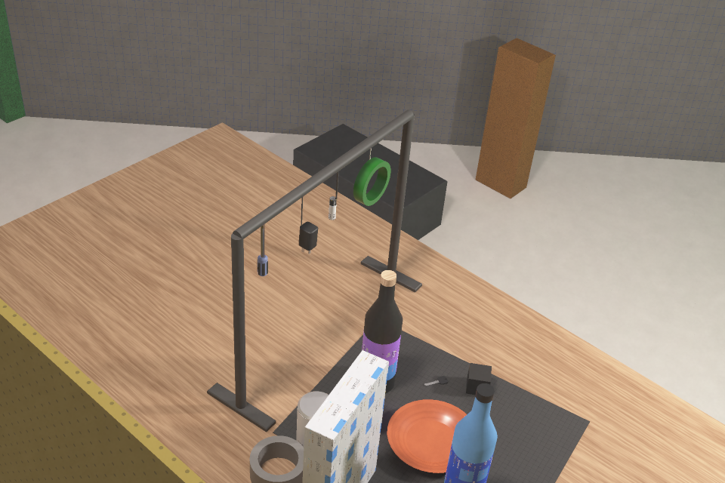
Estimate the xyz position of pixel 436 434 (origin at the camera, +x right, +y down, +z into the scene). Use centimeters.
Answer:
(14.8, 38.8, 187.2)

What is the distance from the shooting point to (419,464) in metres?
1.80

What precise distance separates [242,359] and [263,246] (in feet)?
0.81

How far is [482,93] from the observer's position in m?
4.27

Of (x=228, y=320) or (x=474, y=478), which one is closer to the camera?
(x=474, y=478)

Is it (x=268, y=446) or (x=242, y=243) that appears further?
(x=268, y=446)

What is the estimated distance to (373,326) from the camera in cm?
183.4

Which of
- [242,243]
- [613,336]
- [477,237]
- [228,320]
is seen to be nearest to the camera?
[242,243]

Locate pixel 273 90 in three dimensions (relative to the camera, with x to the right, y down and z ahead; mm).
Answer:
(-411, -693, 4276)

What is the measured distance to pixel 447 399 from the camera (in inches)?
76.79

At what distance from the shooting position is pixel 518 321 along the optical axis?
2.15m

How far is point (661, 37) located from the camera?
4.07 m

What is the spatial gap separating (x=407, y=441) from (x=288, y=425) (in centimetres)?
24.1

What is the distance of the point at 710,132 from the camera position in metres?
4.38

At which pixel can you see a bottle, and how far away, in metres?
(473, 441), 1.615 metres

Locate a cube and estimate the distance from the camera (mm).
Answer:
[477,376], 1943 mm

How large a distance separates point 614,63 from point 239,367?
2.91m

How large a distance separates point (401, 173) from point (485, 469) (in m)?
0.69

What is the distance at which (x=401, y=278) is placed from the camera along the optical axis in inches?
87.58
